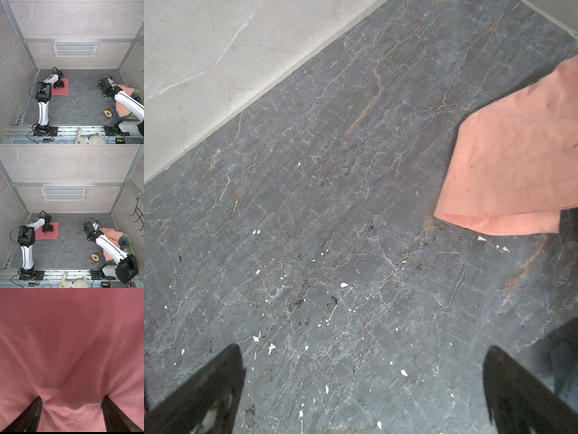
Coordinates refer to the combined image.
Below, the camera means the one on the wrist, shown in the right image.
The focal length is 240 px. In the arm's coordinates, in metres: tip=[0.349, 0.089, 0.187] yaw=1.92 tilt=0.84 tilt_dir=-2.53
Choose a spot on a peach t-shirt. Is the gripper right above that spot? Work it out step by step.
Peach t-shirt: at (576, 150)
Where the gripper would land: (409, 325)
Gap right in the image ≈ 0.143 m
Gap up in the image ≈ 0.120 m
Image right, in the arm's axes = (cos(yaw), sin(yaw)) = (cos(1.92), sin(1.92)) = (-0.342, 0.940)
Image up, in the arm's axes = (-sin(yaw), cos(yaw)) = (-0.940, -0.342)
Move = gap right · image right + gap up · image up = 0.143 · (-0.342, 0.940) + 0.120 · (-0.940, -0.342) = (-0.162, 0.093) m
New position = tip + move = (0.349, 0.089) + (-0.162, 0.093) = (0.187, 0.182) m
Length of the move = √((-0.162)² + 0.093²) = 0.187 m
Lined up (within 0.02 m)? 0.187 ≥ 0.02, so no
